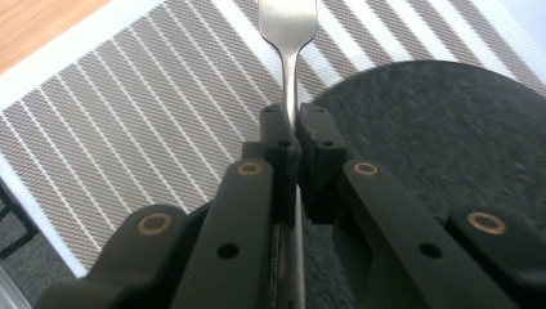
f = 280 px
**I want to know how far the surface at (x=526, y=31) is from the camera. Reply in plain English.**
The camera is 181 millimeters from the surface at (x=526, y=31).

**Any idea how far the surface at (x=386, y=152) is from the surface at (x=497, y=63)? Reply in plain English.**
Estimated: 101 millimeters.

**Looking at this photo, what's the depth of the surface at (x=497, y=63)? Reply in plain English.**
It's roughly 178 millimeters from the lens.

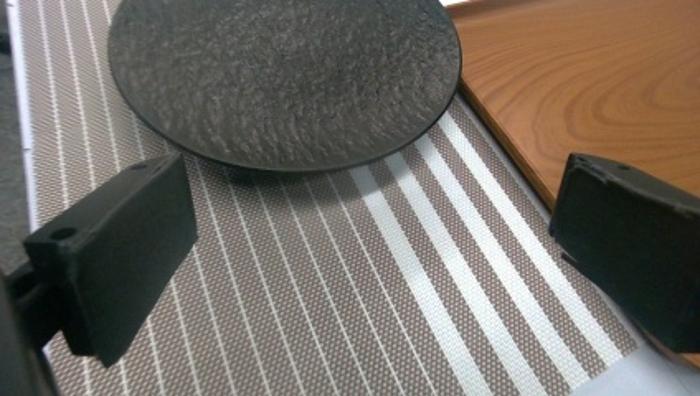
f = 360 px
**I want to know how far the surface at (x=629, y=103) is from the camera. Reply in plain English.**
The camera is 243 millimeters from the surface at (x=629, y=103).

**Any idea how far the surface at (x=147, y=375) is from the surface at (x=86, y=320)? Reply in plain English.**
Estimated: 106 millimeters.

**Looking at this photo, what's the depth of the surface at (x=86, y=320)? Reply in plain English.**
It's roughly 57 millimeters from the lens.

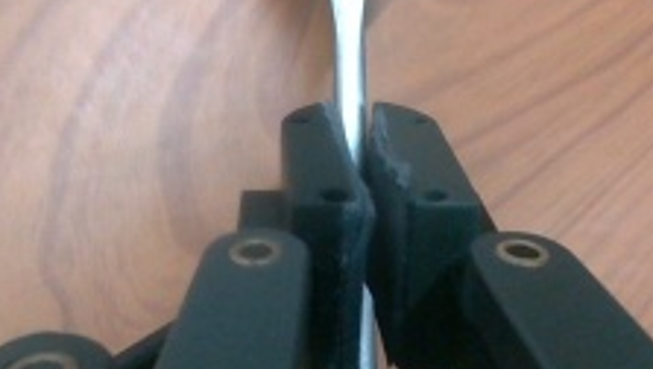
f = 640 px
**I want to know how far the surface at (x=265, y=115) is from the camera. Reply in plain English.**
The camera is 119 millimeters from the surface at (x=265, y=115).

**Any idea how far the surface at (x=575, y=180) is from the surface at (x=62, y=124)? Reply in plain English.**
Estimated: 102 millimeters.

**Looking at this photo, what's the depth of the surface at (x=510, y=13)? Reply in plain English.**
It's roughly 135 millimeters from the lens.

